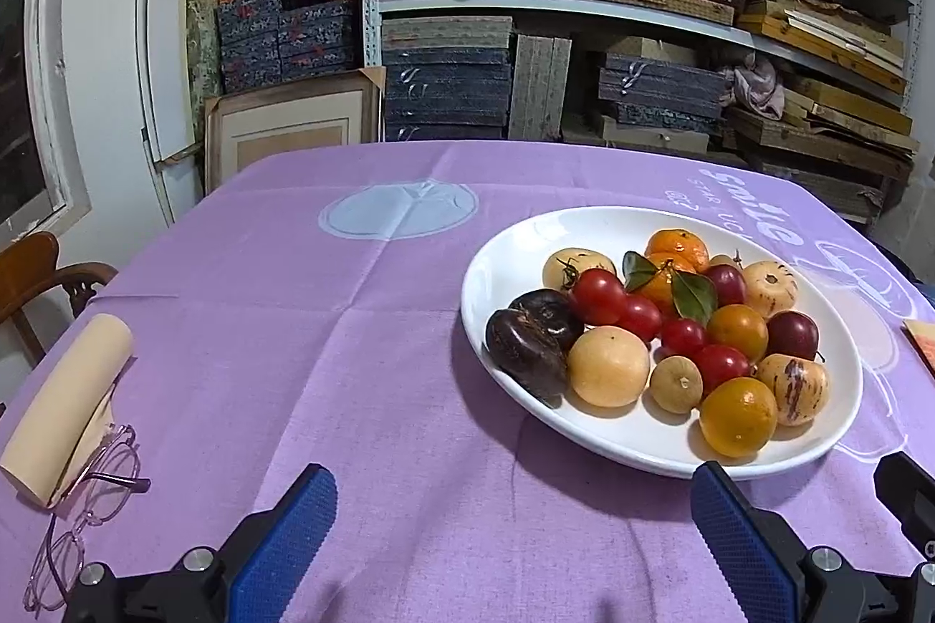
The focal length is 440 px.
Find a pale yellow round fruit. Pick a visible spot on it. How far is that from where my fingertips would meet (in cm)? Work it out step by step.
Where the fingertips would meet: at (515, 457), depth ≈ 13.1 cm
Pale yellow round fruit: at (610, 366), depth ≈ 20.3 cm
Ahead = object depth − fingertip depth = 20.3 − 13.1 = 7.2 cm
Right of the fingertips ≈ 4.4 cm
Down from the fingertips ≈ -2.4 cm
Distance = √(ahead² + right² + down²) = √(7.2² + 4.4² + (-2.4)²) = 8.8 cm
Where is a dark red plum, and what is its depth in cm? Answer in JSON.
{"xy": [792, 336], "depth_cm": 22.8}
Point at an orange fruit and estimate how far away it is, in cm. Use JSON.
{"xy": [739, 417], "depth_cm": 17.7}
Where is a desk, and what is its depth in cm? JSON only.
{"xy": [370, 356], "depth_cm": 25.6}
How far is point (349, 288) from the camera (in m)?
0.312
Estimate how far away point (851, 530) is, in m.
0.167
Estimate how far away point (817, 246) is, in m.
0.438
